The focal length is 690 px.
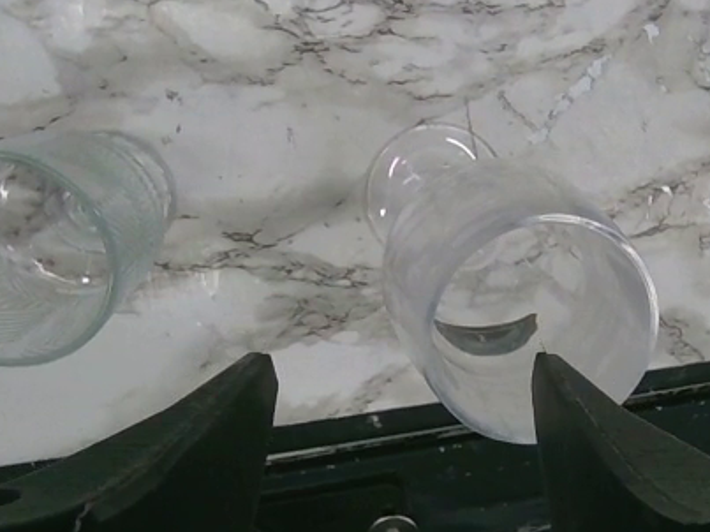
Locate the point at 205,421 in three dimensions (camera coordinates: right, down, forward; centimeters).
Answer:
(-2.2, 2.3, 10.5)

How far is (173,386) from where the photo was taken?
35.4cm

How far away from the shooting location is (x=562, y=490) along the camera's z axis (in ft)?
0.362

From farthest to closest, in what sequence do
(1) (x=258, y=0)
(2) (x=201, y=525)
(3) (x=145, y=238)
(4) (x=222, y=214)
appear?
(4) (x=222, y=214) > (1) (x=258, y=0) > (3) (x=145, y=238) > (2) (x=201, y=525)

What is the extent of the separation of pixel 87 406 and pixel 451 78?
0.781 feet

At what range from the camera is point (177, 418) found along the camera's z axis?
108 millimetres

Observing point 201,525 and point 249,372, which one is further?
point 249,372

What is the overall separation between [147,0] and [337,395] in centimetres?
20.2

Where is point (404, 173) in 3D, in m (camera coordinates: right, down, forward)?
(0.024, -0.044, 0.327)

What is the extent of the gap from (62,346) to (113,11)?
154mm

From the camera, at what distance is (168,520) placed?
0.090 meters

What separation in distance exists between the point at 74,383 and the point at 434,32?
240 millimetres

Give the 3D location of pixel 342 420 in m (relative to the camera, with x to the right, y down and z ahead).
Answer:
(-0.006, 0.081, 0.363)

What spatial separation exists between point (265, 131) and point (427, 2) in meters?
0.092

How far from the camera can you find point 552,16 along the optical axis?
30.8 cm

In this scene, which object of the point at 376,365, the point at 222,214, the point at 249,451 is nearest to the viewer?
the point at 249,451

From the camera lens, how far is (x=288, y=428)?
0.364 meters

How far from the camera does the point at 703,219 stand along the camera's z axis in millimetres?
337

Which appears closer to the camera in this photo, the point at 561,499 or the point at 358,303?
the point at 561,499

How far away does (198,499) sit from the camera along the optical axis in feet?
0.328

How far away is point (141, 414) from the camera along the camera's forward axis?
0.358 metres

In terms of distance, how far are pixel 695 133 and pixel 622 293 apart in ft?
0.667
